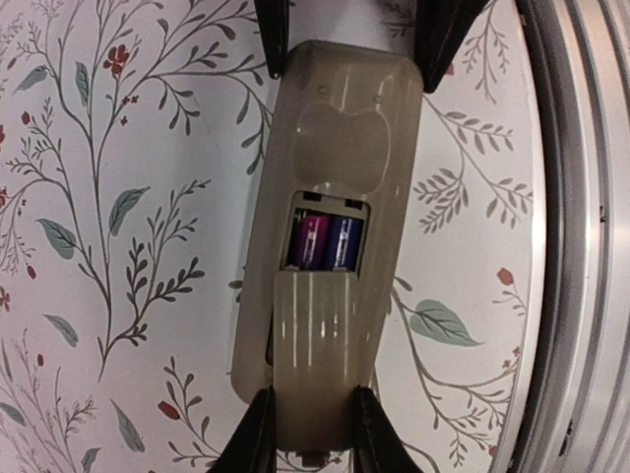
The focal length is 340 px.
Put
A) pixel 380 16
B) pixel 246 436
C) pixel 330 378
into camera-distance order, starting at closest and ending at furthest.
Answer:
1. pixel 246 436
2. pixel 330 378
3. pixel 380 16

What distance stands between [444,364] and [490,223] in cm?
5.9

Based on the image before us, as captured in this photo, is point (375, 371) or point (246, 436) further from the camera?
point (375, 371)

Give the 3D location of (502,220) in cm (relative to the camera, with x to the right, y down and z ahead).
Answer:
(7.5, -0.5, 11.8)

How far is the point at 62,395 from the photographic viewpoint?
133 millimetres

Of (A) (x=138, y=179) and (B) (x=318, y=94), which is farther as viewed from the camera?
(A) (x=138, y=179)

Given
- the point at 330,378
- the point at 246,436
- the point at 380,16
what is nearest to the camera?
the point at 246,436

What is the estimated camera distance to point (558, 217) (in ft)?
0.41

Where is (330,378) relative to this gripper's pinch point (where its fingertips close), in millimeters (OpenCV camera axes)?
(5, -10, -5)

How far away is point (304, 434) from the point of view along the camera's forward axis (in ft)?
0.28

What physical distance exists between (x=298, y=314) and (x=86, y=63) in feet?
0.51

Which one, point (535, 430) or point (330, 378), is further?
point (535, 430)

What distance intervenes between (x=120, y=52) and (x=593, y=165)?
224mm

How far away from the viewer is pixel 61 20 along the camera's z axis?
0.415 ft

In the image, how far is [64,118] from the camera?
0.13 m

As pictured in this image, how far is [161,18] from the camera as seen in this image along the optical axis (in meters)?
0.12

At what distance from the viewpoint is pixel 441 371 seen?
12.1 centimetres

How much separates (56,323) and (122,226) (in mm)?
69

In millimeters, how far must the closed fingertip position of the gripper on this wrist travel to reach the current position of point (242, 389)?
29

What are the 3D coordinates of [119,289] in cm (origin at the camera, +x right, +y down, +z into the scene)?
(-8.3, 2.5, 12.8)

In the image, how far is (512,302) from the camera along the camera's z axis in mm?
119

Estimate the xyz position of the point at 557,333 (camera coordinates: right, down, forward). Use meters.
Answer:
(0.116, 0.048, 0.125)

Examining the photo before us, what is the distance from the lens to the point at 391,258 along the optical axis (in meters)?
0.11

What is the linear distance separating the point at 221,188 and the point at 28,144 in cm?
12.0

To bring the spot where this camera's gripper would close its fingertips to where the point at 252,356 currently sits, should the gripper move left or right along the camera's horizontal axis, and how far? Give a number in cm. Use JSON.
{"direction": "left", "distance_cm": 2.0}

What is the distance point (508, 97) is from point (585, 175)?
5.1 centimetres

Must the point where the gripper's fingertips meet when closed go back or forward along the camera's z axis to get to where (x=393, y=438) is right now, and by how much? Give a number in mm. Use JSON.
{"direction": "back", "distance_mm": 28}
